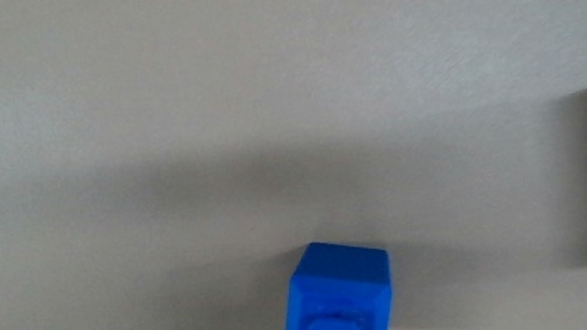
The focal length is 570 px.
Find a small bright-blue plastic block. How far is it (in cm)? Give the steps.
Position in the image: (341, 289)
Opposite edges: (287, 305), (389, 316)
Size in the image = √((389 − 287)² + (316 − 305)²) = 103 px
Actual size ≈ 4.6 cm
Distance from the camera = focal length × actual size ÷ size in the image = 570 × 4.6 ÷ 103 = 25.5 cm
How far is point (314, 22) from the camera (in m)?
0.305
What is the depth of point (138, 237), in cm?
32.8
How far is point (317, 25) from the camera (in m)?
0.305
